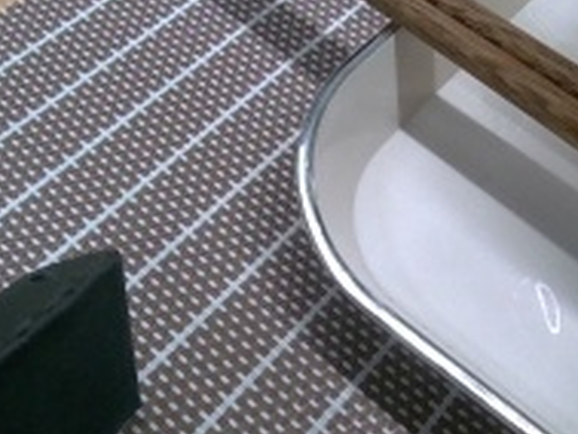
Q1. Depth to the white tray @ 420,249, please. [centimeters]
A1. 11 centimeters

Q2. Checking: how far is pixel 396,178 from my camera right now (centimeters)?
A2. 12 centimeters

Q3. Say the depth of pixel 316,10. [centimeters]
A3. 14 centimeters

Q4. For my depth test, please say which of the chopsticks @ 512,65 and pixel 267,136 is the farther object.
A4. pixel 267,136

Q5. How far does pixel 417,114 lie from the point of view of this shot (centimeters)?
A5. 12 centimeters

Q6. Guess how far pixel 160,270 is from the lens. [centimeters]
A6. 11 centimeters

